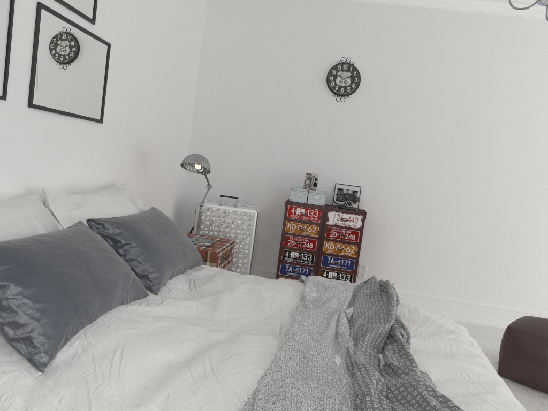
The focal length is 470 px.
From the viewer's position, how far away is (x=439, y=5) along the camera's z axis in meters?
4.42

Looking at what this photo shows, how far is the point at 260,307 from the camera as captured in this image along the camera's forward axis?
236 centimetres

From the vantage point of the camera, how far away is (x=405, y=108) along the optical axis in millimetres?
4533

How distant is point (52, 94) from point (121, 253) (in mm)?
881

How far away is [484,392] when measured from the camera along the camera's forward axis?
5.76 feet

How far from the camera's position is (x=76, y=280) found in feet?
5.47

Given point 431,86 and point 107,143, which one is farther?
point 431,86

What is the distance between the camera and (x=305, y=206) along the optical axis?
14.5 feet

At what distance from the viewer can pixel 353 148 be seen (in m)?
4.61

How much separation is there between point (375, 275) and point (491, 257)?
3.59ft

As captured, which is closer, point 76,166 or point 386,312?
point 386,312

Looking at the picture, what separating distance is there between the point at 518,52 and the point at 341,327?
11.9 ft

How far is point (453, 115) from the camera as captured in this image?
449cm

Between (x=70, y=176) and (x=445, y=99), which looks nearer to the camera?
(x=70, y=176)

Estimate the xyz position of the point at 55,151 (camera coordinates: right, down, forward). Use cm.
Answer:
(-115, -28, 251)

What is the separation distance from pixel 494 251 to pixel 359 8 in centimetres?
264

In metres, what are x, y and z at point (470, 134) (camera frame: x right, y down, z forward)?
(1.86, -0.67, 4.48)

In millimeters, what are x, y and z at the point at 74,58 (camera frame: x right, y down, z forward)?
(-1071, -792, 2550)

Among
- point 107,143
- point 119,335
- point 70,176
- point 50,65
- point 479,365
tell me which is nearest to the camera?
point 119,335

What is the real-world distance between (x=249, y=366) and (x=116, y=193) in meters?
1.59

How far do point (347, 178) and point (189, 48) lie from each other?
193cm

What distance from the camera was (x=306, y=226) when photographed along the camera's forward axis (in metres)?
4.43

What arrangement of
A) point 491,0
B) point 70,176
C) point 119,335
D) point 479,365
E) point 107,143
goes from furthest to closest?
point 491,0, point 107,143, point 70,176, point 479,365, point 119,335
